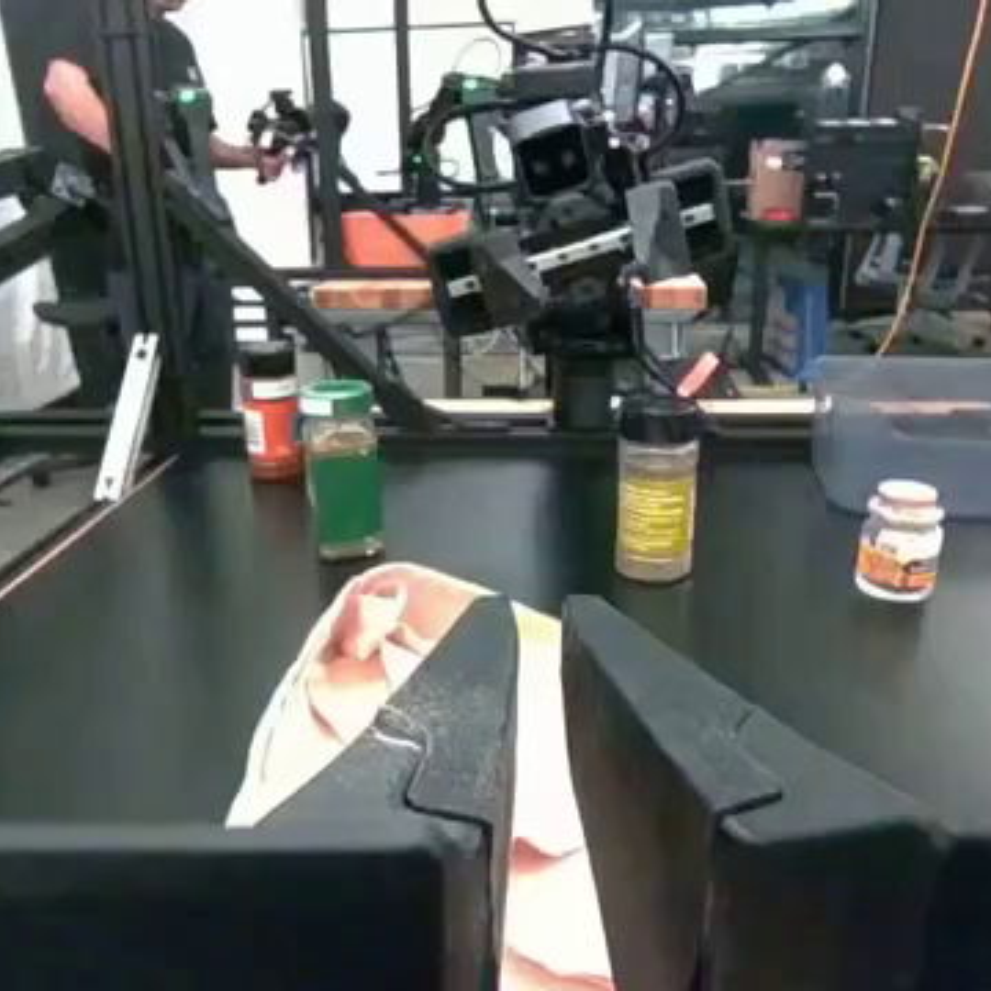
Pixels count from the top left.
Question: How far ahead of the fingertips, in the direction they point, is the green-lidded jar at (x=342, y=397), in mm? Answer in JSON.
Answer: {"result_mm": 431}

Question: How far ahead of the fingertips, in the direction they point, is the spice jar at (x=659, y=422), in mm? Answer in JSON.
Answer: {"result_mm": 388}

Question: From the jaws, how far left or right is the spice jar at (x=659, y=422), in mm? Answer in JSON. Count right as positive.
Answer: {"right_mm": 95}

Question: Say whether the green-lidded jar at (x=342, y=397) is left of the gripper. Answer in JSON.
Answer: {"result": true}

